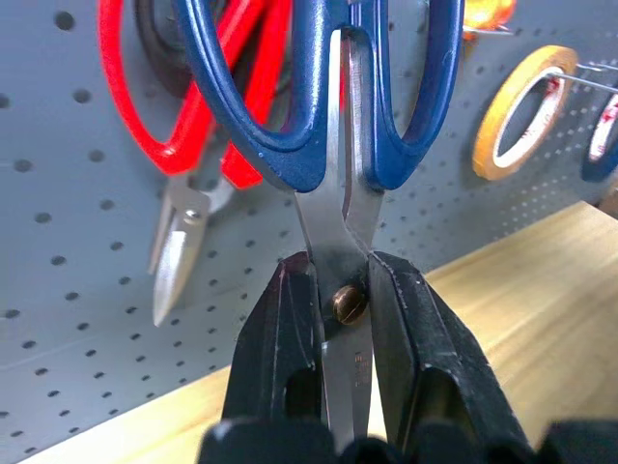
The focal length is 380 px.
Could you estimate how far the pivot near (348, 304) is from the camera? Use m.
about 0.101m
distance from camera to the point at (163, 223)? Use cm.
about 18.2cm
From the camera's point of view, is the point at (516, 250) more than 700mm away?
no
